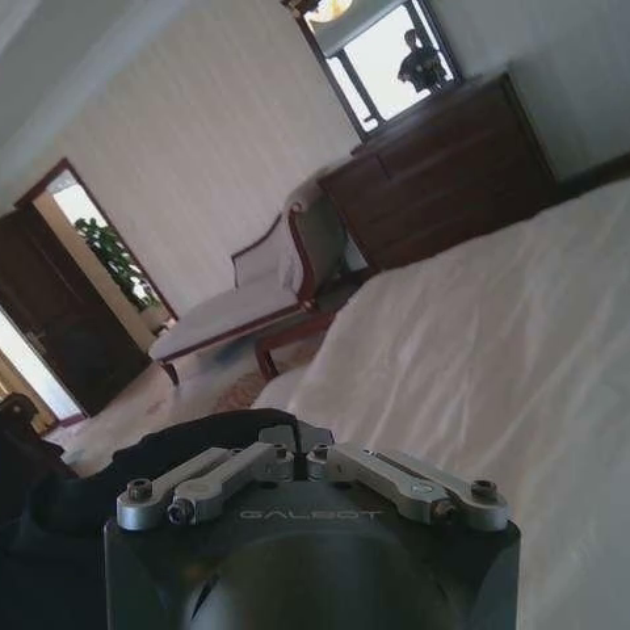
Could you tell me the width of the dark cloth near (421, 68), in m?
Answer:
That'd be about 0.240 m.
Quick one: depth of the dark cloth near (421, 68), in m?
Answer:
Depth: 3.031 m.
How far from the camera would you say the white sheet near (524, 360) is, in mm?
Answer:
909 mm from the camera.
